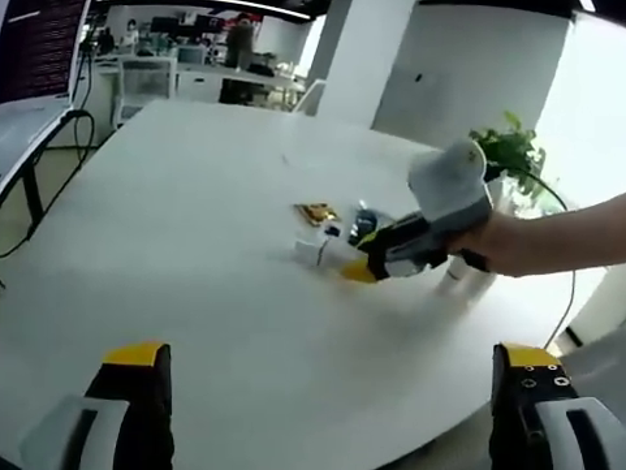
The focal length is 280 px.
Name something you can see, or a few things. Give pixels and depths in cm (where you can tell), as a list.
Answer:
- potted plant (509,149): 83.7 cm
- round white table (171,211): 36.6 cm
- screen (29,35)
- white bottle (318,253): 35.6 cm

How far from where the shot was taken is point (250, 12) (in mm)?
4154

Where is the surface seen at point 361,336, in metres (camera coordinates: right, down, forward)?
(0.050, 0.108, 0.276)

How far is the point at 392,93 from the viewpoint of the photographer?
11.253ft

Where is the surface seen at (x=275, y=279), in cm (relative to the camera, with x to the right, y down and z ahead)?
(-4.4, 5.2, 31.7)

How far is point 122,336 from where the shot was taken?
0.648 ft

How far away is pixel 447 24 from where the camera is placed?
2.443m

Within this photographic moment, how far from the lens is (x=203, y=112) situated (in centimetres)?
85.4

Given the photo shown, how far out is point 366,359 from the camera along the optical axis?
0.252 meters

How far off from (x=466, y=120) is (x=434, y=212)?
2994mm

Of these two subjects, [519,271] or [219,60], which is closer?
[519,271]

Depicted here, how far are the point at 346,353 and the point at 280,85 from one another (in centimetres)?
260.3

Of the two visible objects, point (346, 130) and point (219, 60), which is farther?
point (219, 60)

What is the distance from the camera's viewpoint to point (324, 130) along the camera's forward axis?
100.5cm

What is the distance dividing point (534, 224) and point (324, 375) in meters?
0.243

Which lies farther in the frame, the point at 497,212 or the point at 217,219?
the point at 217,219

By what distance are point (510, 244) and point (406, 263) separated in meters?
0.107

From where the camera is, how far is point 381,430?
0.622 feet
